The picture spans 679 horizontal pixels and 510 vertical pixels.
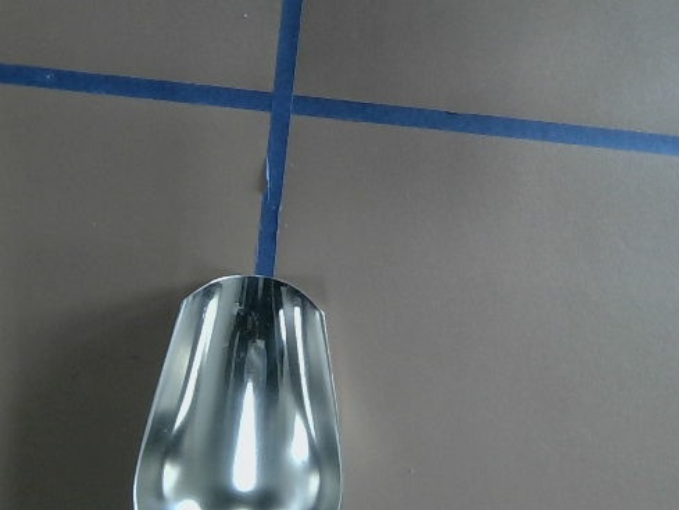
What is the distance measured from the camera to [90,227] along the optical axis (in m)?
0.33

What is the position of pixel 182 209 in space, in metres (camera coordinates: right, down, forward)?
(-0.081, -0.024, 0.328)

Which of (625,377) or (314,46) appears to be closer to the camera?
(314,46)

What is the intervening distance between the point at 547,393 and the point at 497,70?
173mm

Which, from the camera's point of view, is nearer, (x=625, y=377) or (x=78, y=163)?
(x=78, y=163)

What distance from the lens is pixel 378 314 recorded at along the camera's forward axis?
339 millimetres

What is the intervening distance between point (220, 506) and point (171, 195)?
157 mm

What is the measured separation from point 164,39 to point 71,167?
3.16 inches

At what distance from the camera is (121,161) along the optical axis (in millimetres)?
325

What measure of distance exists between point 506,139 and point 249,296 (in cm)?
15.6

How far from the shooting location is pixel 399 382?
0.34m

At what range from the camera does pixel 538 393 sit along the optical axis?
347 mm

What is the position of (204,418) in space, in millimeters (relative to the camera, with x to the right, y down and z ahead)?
(-66, 80, 309)

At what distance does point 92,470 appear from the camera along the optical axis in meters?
0.33

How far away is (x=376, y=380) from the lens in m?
0.34

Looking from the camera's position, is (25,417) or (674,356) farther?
(674,356)

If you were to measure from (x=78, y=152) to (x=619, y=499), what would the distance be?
1.121ft

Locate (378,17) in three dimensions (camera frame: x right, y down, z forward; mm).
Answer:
(20, -121, 331)

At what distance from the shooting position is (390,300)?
1.112 ft

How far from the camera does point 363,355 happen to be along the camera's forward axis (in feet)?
1.11

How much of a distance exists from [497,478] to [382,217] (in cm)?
15.4
